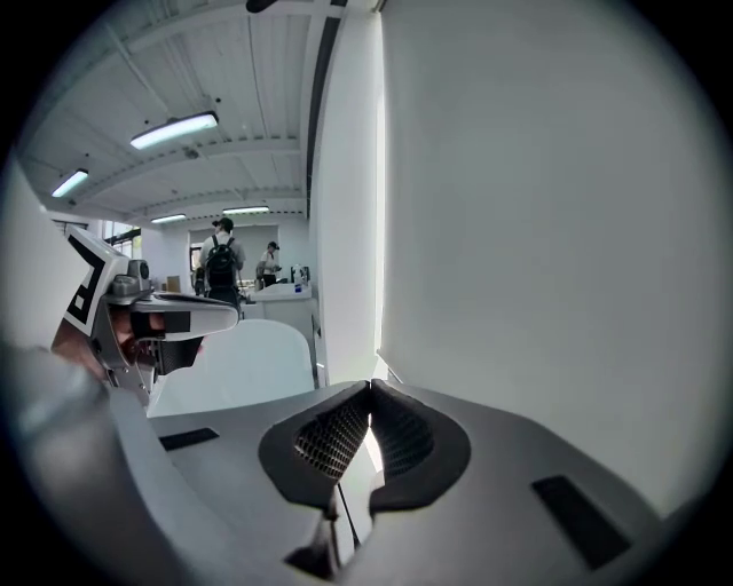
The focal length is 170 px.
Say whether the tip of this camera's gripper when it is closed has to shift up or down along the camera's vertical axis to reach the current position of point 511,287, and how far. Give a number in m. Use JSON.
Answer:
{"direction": "up", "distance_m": 0.059}

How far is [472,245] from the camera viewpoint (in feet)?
0.725

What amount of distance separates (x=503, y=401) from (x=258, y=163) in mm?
4098

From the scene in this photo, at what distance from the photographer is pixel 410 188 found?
1.137 feet

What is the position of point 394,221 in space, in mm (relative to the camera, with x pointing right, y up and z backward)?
(69, 186, -427)

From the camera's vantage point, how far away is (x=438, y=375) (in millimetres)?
298

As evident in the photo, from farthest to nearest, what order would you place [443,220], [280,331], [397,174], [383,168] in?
[280,331]
[383,168]
[397,174]
[443,220]

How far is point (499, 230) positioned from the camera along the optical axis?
0.178m

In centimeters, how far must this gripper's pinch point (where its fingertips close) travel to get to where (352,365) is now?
47.2

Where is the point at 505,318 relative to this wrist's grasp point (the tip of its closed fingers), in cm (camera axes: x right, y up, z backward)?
(17.5, 2.2, -7.2)

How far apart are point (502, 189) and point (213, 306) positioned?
13.83 inches

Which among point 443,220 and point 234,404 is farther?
point 234,404

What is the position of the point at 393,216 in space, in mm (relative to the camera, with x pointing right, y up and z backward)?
(66, 200, -429)

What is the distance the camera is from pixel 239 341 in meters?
0.887

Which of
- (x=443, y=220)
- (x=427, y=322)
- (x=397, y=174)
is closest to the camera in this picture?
(x=443, y=220)

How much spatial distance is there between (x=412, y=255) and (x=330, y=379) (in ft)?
1.472

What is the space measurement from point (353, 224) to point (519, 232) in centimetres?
40.4

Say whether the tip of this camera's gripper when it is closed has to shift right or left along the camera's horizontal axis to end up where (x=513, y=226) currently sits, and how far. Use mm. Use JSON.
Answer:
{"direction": "right", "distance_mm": 176}

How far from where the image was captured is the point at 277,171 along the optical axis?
2853mm

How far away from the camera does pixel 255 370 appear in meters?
0.851

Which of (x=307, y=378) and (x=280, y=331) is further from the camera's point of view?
(x=280, y=331)

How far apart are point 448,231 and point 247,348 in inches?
44.68

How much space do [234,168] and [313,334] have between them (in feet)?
11.819

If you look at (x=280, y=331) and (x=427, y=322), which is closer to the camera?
(x=427, y=322)

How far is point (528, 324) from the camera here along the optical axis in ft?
0.495

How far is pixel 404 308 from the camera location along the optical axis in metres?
0.407

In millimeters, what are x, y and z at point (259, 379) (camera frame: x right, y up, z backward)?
(-618, -492, -837)
